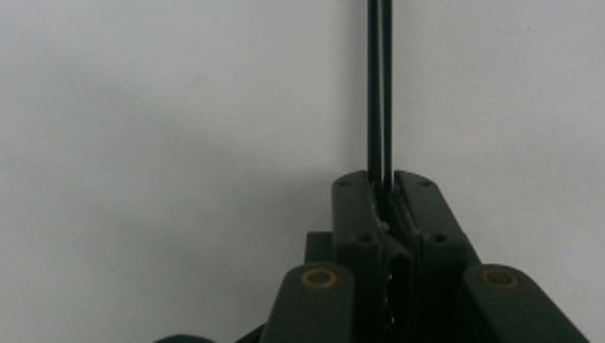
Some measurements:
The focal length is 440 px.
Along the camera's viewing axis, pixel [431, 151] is 117 mm out.
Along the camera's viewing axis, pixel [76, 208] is 126 mm out.
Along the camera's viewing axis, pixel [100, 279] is 127 mm out.
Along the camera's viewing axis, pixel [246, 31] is 120 mm out.
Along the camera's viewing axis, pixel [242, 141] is 121 mm out.
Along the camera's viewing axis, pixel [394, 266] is 81 mm out.
